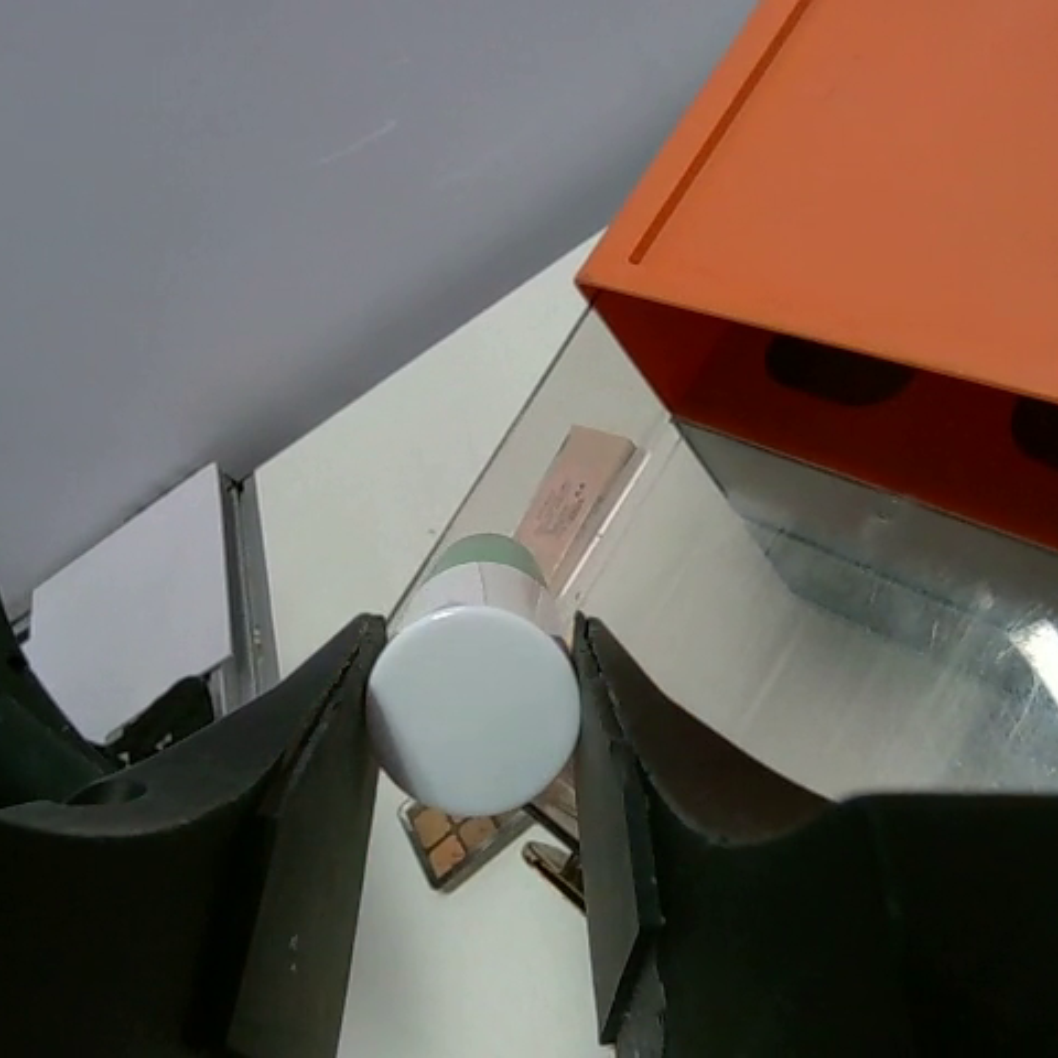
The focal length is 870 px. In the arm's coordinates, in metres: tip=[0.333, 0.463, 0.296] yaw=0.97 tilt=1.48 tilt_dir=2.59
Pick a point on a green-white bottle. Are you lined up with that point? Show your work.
Green-white bottle: pixel (470, 710)
Going straight down, the gripper lands at: (481, 638)
Offset right in the picture ≈ 0.010 m
Offset up in the picture ≈ -0.022 m
Picture right, in the arm's axes = (cos(yaw), sin(yaw)) = (cos(0.97), sin(0.97)) = (0.565, 0.825)
Picture up, in the arm's axes = (-sin(yaw), cos(yaw)) = (-0.825, 0.565)
Move = offset right × picture right + offset up × picture up = 0.010 × (0.565, 0.825) + (-0.022) × (-0.825, 0.565) = (0.024, -0.004) m
Goal = tip + move = (0.333, 0.463) + (0.024, -0.004) = (0.357, 0.459) m
Distance to move = √(0.024² + (-0.004)²) = 0.024 m
Lined up (within 0.02 m)? 0.024 ≥ 0.02, so no
